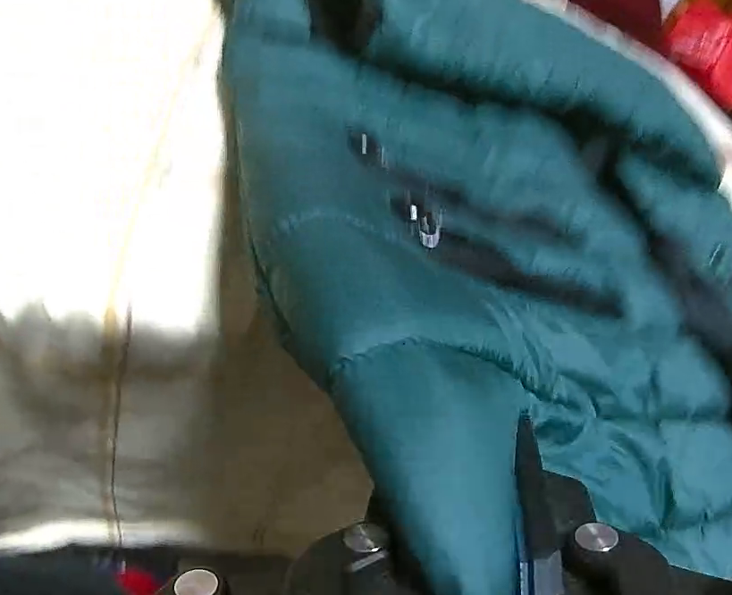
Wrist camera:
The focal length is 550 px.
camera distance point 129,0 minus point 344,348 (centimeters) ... 19.2
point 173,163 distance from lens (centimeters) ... 22.4
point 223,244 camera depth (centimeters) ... 20.5
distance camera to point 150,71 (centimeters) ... 26.3
